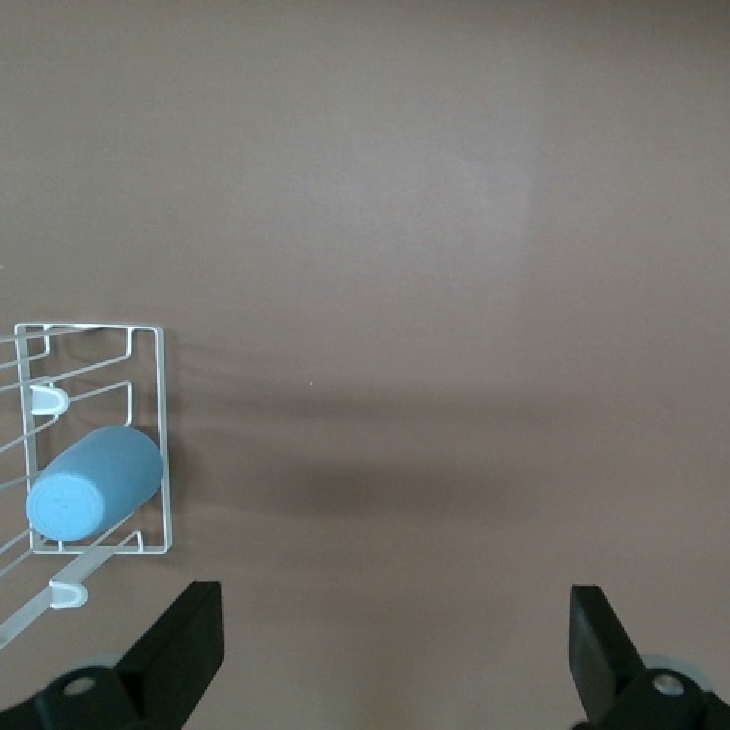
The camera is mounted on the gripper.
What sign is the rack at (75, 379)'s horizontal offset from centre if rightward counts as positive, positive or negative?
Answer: negative
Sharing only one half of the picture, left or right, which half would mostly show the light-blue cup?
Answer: left
